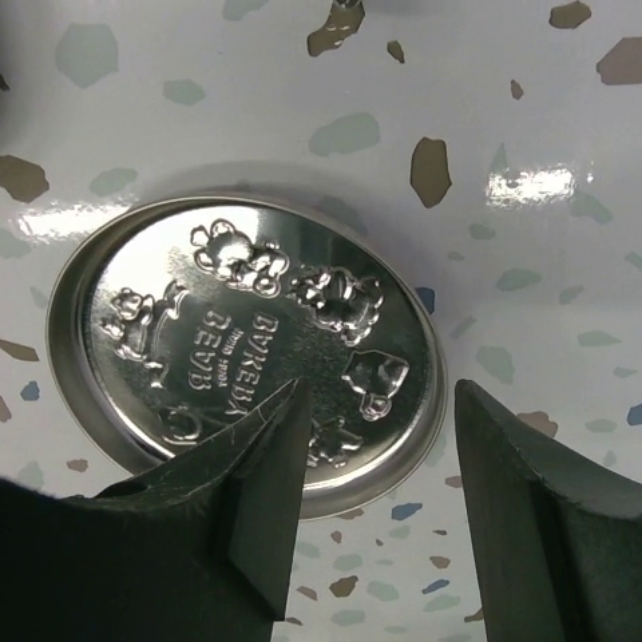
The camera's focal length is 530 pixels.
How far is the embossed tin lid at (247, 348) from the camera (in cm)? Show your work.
Actual size ≈ 13.9 cm
Opposite edges: (52, 296), (445, 402)
Size in the image = √((445 - 52)² + (402 - 296)²) = 407 px
Distance from the camera = focal length · actual size / size in the image = 530 · 13.9 / 407 = 18.1 cm
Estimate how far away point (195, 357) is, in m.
0.19
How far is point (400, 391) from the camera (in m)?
0.20
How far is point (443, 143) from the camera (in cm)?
15.3
